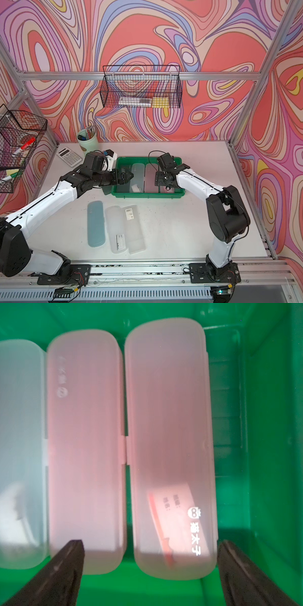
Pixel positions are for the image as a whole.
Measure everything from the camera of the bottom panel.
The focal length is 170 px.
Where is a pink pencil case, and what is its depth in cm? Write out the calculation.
Location: (169, 434)
Opposite edges: (127, 452), (213, 447)
Size in pixels = sqrt((213 - 127)**2 + (452 - 447)**2) = 86 px
Actual size ~ 7.5 cm
Distance from the camera = focal length * actual size / size in pixels = 170 * 7.5 / 86 = 14.8 cm
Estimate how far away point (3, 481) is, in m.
0.166
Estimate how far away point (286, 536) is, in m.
0.112
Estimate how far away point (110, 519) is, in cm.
15.4
